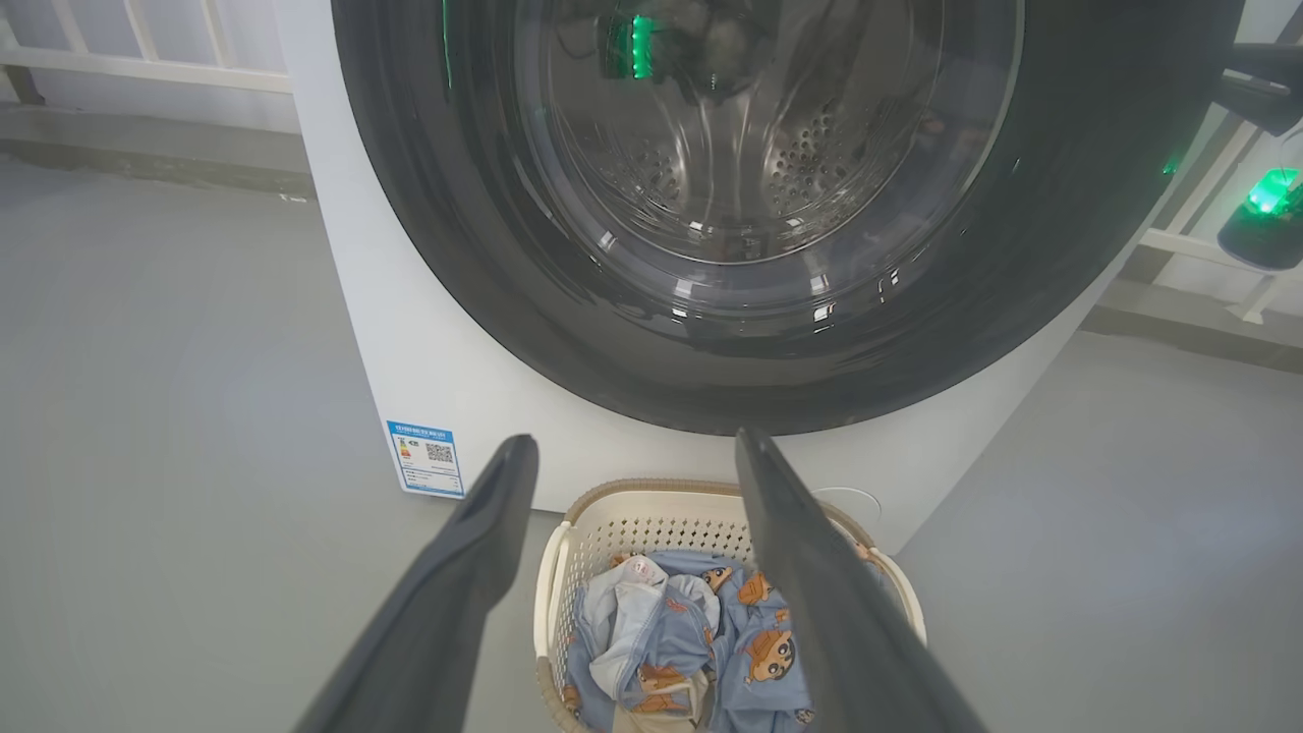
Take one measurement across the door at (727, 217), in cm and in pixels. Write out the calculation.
True size ≈ 44.0 cm
Edge pixels: (399, 217), (1143, 217)
Size in the image = 1143 - 399 = 744 px
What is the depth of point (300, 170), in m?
1.080
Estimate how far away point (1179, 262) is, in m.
1.098
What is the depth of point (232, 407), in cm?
64.3
